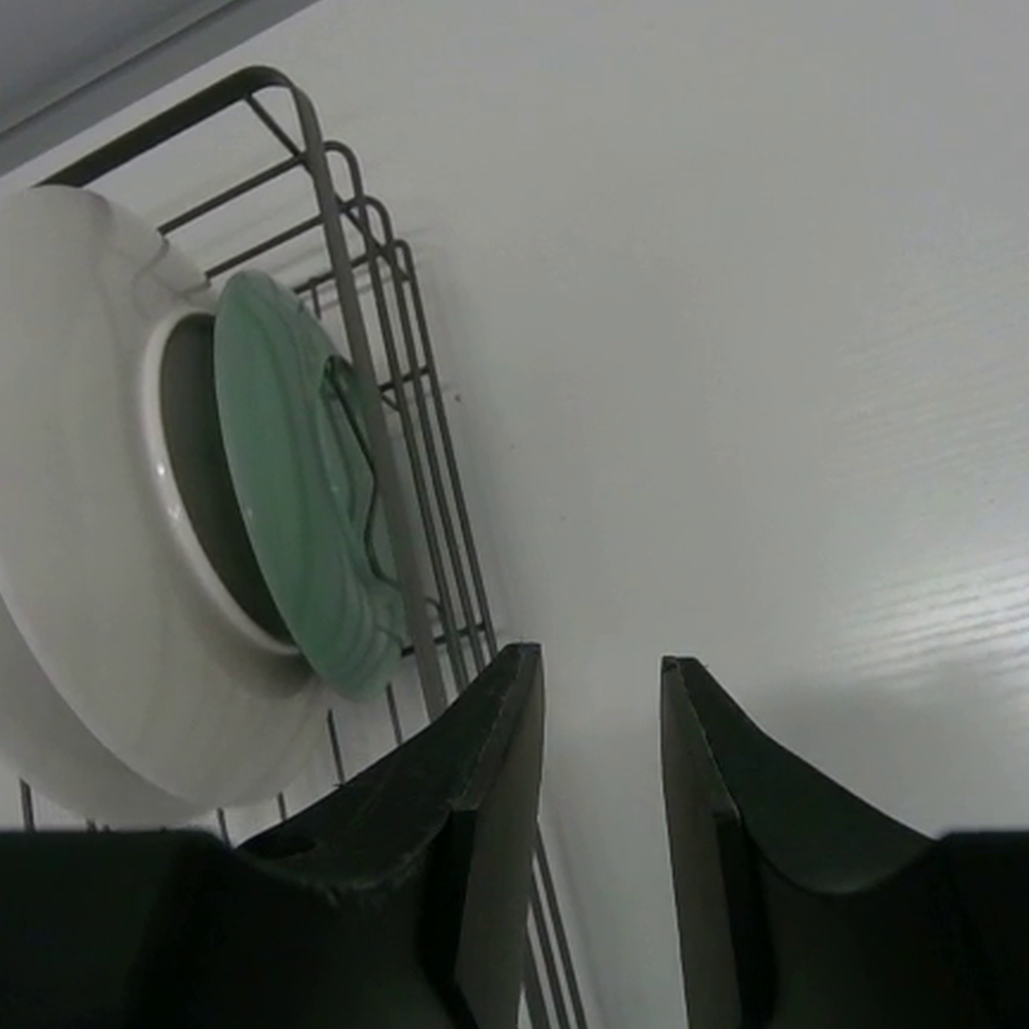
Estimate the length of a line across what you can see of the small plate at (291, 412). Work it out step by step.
Actual span ≈ 14.2 cm
Opposite edges: (262, 273), (348, 697)
Span in the image = sqrt((348 - 262)^2 + (697 - 273)^2) = 433 px
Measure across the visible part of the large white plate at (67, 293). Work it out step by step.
Actual span ≈ 17.8 cm
Opposite edges: (32, 191), (198, 801)
Span in the image = sqrt((198 - 32)^2 + (801 - 191)^2) = 632 px
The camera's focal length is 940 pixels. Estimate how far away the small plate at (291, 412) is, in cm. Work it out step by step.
Distance = focal length * actual span / span in the image = 940 * 14.2 / 433 = 30.8 cm
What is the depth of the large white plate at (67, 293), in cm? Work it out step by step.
Distance = focal length * actual span / span in the image = 940 * 17.8 / 632 = 26.5 cm
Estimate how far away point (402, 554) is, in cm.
32.3
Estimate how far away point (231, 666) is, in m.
0.27
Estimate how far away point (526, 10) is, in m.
0.42
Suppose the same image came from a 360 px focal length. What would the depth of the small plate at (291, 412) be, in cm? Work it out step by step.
Distance = focal length * actual span / span in the image = 360 * 14.2 / 433 = 11.8 cm
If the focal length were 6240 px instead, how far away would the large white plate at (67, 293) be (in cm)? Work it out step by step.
Distance = focal length * actual span / span in the image = 6240 * 17.8 / 632 = 175.7 cm
